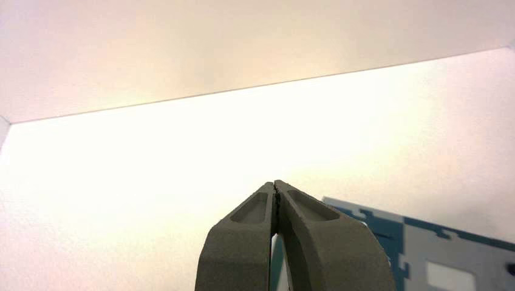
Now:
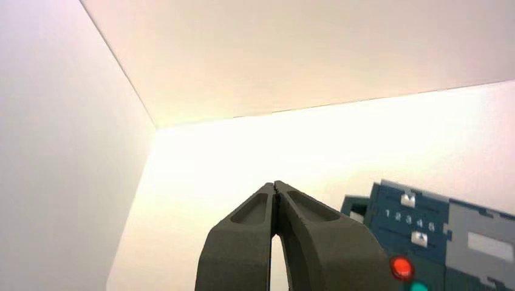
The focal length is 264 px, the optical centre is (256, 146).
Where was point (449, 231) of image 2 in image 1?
[407, 265]
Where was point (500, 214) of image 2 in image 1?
[458, 234]
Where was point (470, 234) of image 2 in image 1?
[429, 266]
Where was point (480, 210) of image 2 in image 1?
[436, 230]
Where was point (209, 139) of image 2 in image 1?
[97, 139]
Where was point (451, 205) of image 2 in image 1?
[406, 226]
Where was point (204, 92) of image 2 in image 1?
[79, 73]
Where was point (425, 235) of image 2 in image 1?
hidden
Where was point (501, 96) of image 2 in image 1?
[436, 78]
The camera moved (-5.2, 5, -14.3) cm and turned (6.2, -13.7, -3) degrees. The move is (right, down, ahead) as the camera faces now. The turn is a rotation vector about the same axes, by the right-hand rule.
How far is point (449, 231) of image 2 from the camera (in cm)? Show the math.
In image 1: (407, 265)
Lens distortion: small
With the camera's turn undone = (407, 265) rotated by (-6.2, 13.7, 3) degrees = (512, 342)
Disparity in y = 342 - 231 = 111 px
Pixels from centre = 342 - 146 = 196 px
Depth = (focal length × move down - pixels from centre × move ahead) / disparity = (264 × 5 - 196 × (-14.3)) / 111 = (1320 - (-2802.8)) / 111 = 4122.8 / 111 = 37.1 cm
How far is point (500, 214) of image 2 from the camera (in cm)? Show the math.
In image 1: (458, 234)
Lens distortion: small
With the camera's turn undone = (458, 234) rotated by (-6.2, 13.7, 3) degrees = (592, 313)
Disparity in y = 313 - 214 = 99 px
Pixels from centre = 313 - 146 = 167 px
Depth = (focal length × move down - pixels from centre × move ahead) / disparity = (264 × 5 - 167 × (-14.3)) / 99 = (1320 - (-2388.1)) / 99 = 3708.1 / 99 = 37.5 cm
